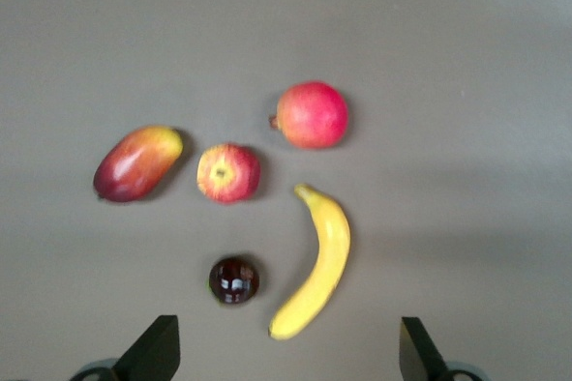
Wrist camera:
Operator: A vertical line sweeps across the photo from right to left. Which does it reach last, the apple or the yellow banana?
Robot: The apple
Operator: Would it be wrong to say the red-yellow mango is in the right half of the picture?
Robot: Yes
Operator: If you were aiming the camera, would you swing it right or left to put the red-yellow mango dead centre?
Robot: Left
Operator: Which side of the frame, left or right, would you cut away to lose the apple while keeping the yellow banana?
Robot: Left
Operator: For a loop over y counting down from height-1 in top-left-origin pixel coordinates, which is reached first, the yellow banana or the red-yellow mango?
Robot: The yellow banana
